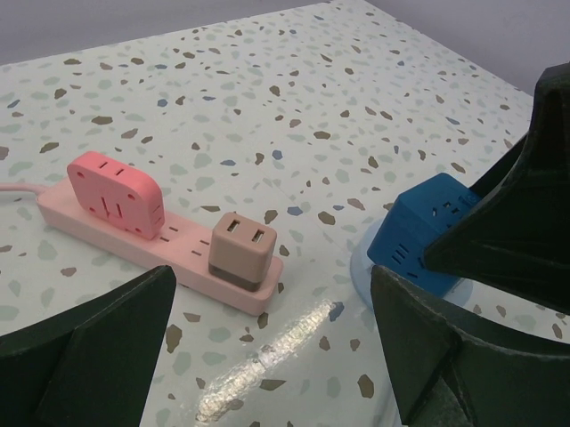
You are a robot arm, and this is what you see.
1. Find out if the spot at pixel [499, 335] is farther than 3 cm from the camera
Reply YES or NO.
YES
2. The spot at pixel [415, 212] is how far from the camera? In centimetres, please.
approximately 21.0 cm
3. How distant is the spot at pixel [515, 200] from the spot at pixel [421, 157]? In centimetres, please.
approximately 30.2 cm
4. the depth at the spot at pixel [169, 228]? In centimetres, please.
approximately 27.7 cm
